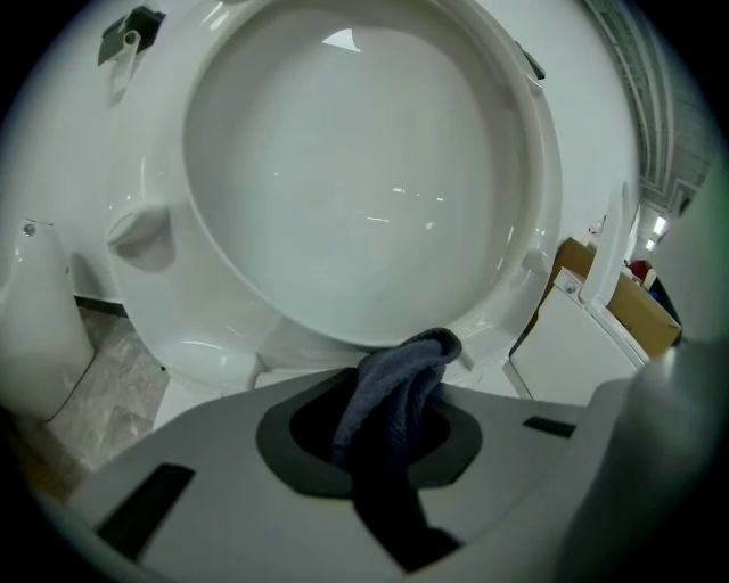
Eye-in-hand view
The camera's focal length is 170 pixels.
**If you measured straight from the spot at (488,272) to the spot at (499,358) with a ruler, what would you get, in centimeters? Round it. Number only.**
9

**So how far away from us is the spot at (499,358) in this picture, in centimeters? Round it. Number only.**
14

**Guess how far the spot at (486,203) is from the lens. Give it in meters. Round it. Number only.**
0.13

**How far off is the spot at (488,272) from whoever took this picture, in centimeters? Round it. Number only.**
15

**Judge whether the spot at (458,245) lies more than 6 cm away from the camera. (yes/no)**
Yes

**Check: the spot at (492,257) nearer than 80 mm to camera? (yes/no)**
No

